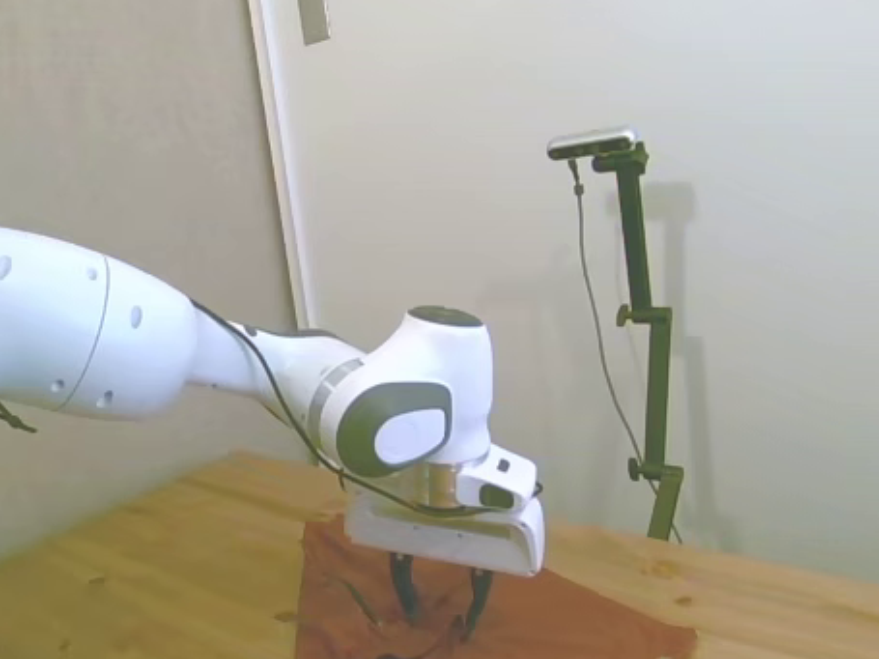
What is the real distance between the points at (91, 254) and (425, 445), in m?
0.305
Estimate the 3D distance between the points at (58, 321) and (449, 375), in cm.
32.6
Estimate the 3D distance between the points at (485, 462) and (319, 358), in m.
0.181
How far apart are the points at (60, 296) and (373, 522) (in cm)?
41.8
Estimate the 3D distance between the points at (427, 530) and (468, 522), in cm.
4.2
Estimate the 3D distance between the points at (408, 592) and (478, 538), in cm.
11.1
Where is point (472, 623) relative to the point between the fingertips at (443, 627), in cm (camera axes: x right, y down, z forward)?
2.6, -1.4, -2.9
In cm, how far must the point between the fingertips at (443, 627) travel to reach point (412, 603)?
4.4
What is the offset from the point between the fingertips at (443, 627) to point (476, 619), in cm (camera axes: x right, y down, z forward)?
2.9, -1.9, -3.2
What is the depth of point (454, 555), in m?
0.750
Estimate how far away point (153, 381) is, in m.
0.502
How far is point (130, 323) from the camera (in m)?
0.482
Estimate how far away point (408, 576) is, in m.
0.789
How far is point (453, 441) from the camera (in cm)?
68.4
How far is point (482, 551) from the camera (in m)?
0.738
